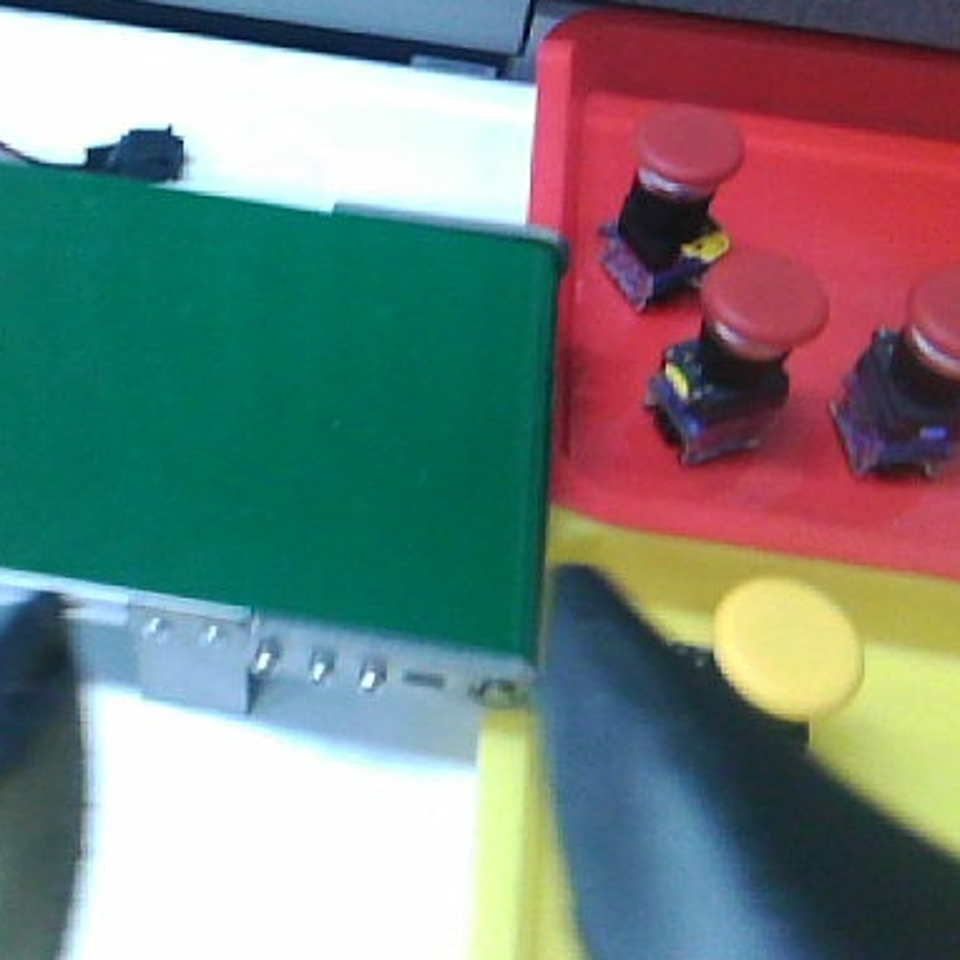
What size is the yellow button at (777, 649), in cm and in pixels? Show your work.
True size ≈ 3.6 cm
Endpoints: (714, 649), (860, 649)
Size in pixels = 860 - 714 = 146 px
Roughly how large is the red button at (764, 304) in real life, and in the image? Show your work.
True size ≈ 3.6 cm
Endpoints: (725, 256), (797, 343)
Size in pixels = √((797 - 725)² + (343 - 256)²) = 113 px
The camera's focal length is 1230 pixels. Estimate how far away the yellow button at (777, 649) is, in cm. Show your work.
Distance from the camera = focal length · true size / size in pixels = 1230 · 3.6 / 146 = 30.3 cm
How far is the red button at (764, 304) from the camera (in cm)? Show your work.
Distance from the camera = focal length · true size / size in pixels = 1230 · 3.6 / 113 = 39.2 cm
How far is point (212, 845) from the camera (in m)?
0.360
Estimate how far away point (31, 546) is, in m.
0.338
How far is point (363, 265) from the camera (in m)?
0.401
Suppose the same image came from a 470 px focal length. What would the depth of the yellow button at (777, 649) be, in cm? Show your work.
Distance from the camera = focal length · true size / size in pixels = 470 · 3.6 / 146 = 11.6 cm
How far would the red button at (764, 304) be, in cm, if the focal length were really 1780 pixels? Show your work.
Distance from the camera = focal length · true size / size in pixels = 1780 · 3.6 / 113 = 56.7 cm
